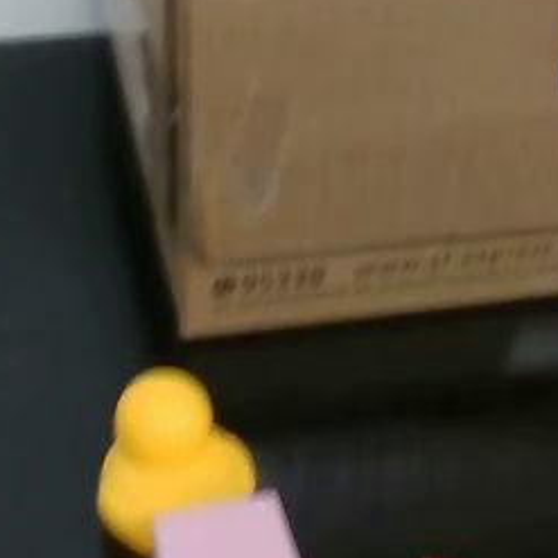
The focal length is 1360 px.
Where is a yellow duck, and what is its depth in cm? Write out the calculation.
Position in the image: (168, 461)
Edges: (98, 493), (214, 423)
Apparent span = √((214 − 98)² + (493 − 423)²) = 135 px
Real span ≈ 4.1 cm
Depth = focal length × real span / apparent span = 1360 × 4.1 / 135 = 41.3 cm
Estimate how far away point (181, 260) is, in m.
0.455
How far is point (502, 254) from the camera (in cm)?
47.9
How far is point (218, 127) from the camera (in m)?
0.415
